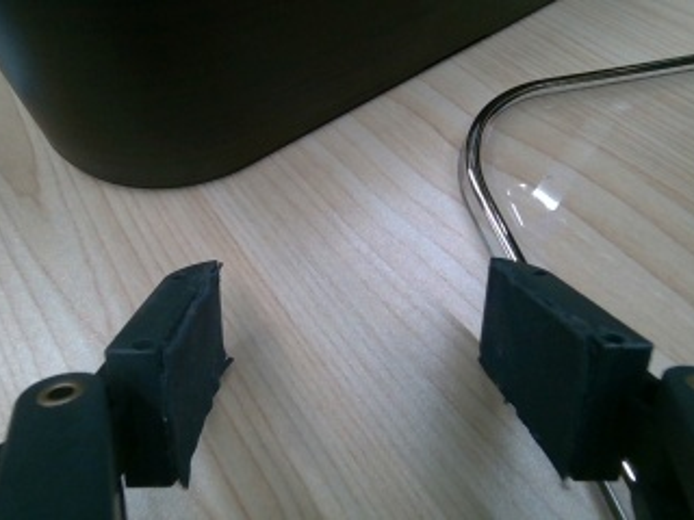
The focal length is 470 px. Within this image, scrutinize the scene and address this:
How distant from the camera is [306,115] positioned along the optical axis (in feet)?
0.431

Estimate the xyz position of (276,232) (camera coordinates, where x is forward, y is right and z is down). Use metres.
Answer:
(0.122, -0.019, -0.007)

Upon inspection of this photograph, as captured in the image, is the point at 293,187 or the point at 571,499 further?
the point at 293,187

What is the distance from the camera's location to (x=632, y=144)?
0.144 metres

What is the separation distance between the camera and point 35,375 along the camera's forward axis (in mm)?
99

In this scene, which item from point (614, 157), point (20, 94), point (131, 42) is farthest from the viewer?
point (614, 157)

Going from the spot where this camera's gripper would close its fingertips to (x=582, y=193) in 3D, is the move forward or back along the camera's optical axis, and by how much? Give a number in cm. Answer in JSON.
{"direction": "forward", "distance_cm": 2.1}

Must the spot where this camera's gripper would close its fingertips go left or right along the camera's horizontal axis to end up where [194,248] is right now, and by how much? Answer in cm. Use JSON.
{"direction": "left", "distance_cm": 4.0}

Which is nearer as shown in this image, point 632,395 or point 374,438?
point 632,395

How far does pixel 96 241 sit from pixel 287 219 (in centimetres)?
5.0

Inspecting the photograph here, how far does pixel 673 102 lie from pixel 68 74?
172 mm

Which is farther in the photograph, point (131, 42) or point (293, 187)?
point (293, 187)

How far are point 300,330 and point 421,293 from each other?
31mm

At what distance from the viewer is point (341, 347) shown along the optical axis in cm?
10.7

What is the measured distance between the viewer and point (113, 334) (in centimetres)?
10.5

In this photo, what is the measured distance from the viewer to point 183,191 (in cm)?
12.7

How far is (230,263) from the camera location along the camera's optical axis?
11.6cm

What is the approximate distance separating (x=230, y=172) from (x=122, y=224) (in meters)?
0.032

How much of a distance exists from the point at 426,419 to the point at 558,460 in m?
0.033

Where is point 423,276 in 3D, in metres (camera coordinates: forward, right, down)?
(0.117, 0.019, 0.004)

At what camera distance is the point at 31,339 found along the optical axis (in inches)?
4.06

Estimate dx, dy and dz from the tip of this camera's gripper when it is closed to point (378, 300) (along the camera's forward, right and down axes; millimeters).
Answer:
(1, 7, 3)

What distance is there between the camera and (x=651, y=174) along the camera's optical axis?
0.455 feet

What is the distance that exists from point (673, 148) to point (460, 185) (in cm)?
6.6

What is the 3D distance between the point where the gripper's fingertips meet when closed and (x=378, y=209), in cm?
2.6

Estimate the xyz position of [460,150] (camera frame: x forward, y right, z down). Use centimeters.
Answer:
(14.0, 3.3, -3.2)

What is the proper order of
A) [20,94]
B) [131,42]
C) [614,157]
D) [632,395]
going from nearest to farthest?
1. [632,395]
2. [131,42]
3. [20,94]
4. [614,157]
